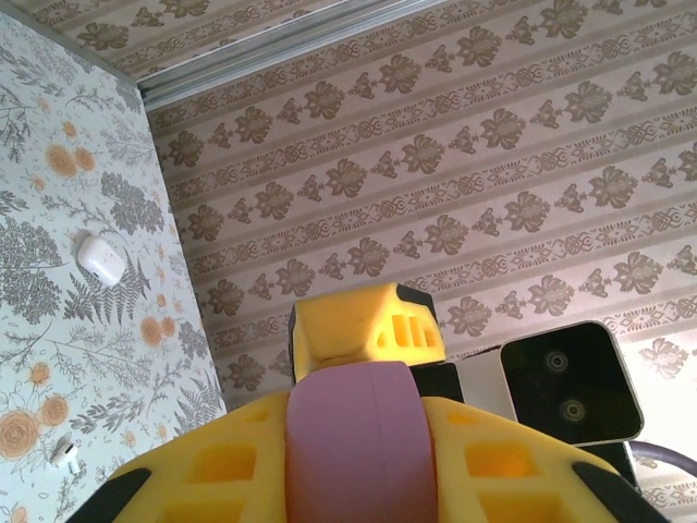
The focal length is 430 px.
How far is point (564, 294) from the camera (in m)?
0.683
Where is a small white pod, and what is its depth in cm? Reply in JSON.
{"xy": [101, 259], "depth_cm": 49.5}
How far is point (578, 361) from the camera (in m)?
0.157
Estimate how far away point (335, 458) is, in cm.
6.7
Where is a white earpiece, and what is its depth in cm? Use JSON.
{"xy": [68, 454], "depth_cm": 40.1}
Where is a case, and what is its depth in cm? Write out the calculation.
Pixel: (354, 436)
Opposite edges: (286, 442), (430, 442)
Span in the image = 430 - 286 = 144 px
Actual span ≈ 2.3 cm
Depth = focal length * actual span / span in the image = 430 * 2.3 / 144 = 6.9 cm
